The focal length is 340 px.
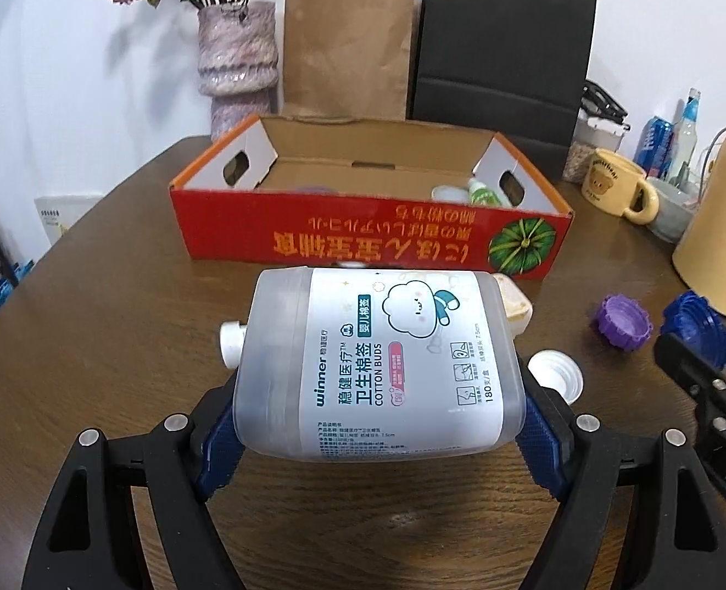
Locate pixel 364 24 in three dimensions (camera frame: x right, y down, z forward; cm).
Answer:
(-0.4, -38.6, 37.4)

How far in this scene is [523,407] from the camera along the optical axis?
0.086m

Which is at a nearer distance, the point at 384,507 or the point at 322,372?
the point at 322,372

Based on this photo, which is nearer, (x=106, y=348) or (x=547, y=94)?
(x=106, y=348)

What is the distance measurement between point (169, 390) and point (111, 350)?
67 millimetres

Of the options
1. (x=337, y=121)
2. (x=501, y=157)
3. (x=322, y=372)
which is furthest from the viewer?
(x=337, y=121)

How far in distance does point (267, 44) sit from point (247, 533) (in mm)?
551

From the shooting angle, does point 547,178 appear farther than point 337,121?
Yes

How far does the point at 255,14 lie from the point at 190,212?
0.339 m

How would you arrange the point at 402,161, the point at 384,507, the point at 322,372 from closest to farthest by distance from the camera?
1. the point at 322,372
2. the point at 384,507
3. the point at 402,161

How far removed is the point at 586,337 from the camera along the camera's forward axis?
227mm

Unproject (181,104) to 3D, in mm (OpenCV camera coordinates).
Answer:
(-367, -363, 522)

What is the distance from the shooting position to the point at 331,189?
37.7 centimetres

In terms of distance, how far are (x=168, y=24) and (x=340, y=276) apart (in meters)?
0.685

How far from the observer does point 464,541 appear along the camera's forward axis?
12.9cm

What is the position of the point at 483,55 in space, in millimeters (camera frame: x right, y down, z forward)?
(160, -319, 350)

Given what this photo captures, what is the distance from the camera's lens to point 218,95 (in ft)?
1.325

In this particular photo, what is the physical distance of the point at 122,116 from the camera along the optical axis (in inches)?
20.95

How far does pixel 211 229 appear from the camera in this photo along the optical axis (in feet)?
0.824

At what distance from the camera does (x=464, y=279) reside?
0.107 meters

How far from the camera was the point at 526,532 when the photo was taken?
0.422 feet

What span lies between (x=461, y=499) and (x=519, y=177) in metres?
0.310

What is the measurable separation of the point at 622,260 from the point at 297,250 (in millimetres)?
357
